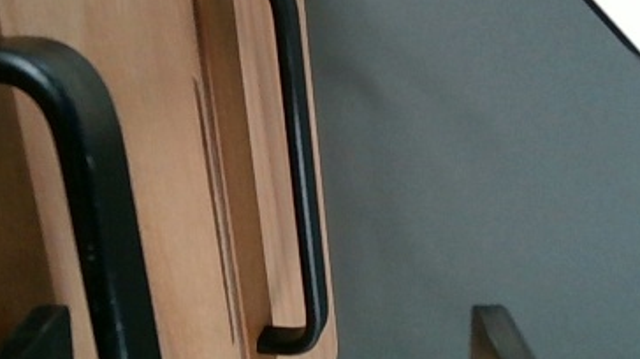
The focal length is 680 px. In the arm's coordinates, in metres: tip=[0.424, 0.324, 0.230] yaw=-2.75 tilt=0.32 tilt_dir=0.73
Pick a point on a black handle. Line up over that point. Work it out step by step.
Black handle: pixel (276, 340)
Where the gripper would land: (422, 80)
Error right in the image ≈ -0.042 m
Error up in the image ≈ -0.089 m
Image right, in the arm's axes = (cos(yaw), sin(yaw)) = (cos(-2.75), sin(-2.75)) = (-0.924, -0.382)
Image up, in the arm's axes = (-sin(yaw), cos(yaw)) = (0.382, -0.924)
Move = error right * image right + error up * image up = -0.042 * (-0.924, -0.382) + (-0.089) * (0.382, -0.924) = (0.005, 0.098) m
Target = tip + move = (0.424, 0.324) + (0.005, 0.098) = (0.429, 0.422) m
Distance to move = sqrt(0.005^2 + 0.098^2) = 0.098 m
Lined up to begin with (within 0.02 m)? 0.098 >= 0.02, so no
